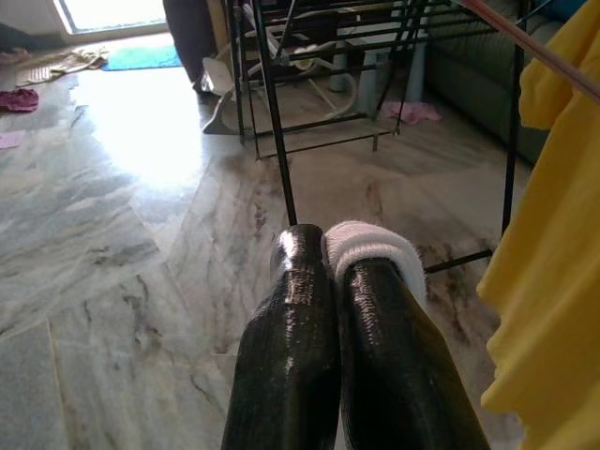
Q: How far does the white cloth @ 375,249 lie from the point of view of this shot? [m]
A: Depth: 0.076 m.
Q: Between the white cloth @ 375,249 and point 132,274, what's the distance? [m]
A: Straight line: 1.064 m.
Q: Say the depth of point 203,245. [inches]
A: The camera is 42.9 in from point 203,245.
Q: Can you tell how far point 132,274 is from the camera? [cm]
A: Depth: 102.0 cm.
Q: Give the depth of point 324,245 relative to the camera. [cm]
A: 8.3 cm, roughly.
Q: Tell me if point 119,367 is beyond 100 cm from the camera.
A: No
